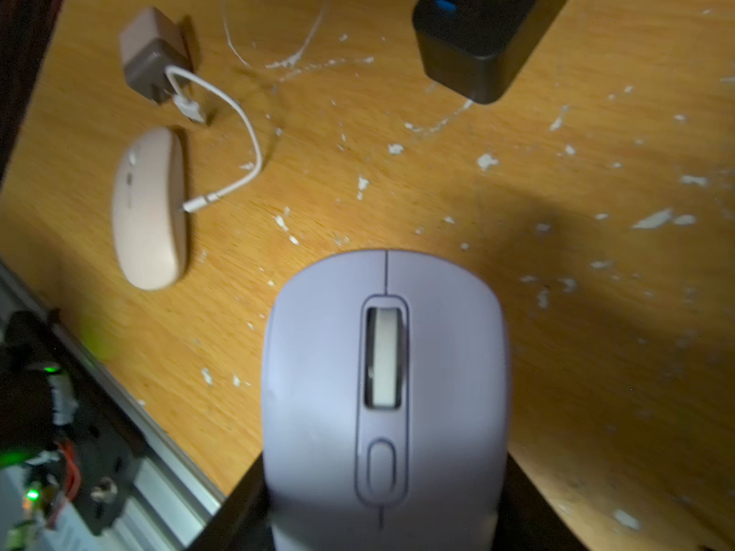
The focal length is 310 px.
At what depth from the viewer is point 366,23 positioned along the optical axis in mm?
185

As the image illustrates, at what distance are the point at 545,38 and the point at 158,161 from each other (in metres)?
0.243

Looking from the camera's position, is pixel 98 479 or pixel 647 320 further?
pixel 98 479

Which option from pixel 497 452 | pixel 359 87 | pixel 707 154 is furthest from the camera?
pixel 359 87

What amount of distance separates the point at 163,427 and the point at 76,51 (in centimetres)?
34.4

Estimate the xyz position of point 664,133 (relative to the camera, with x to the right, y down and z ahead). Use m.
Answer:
(0.126, -0.056, 0.128)

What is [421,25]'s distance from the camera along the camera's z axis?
0.456 feet

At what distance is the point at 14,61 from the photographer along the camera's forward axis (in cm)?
36.5

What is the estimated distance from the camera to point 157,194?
0.688 ft

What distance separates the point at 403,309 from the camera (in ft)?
0.230

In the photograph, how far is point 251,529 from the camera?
2.90 inches

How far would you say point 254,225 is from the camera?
0.205m

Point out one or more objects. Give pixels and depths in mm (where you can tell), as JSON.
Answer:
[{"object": "white cable", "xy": [253, 141]}, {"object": "pink mouse", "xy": [149, 210], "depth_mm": 210}]

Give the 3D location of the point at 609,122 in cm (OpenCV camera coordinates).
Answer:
(10.8, -6.4, 13.5)

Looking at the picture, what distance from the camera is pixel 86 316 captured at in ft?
0.871

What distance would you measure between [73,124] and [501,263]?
396mm

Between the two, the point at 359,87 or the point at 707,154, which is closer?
the point at 707,154

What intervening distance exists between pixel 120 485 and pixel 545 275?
300mm
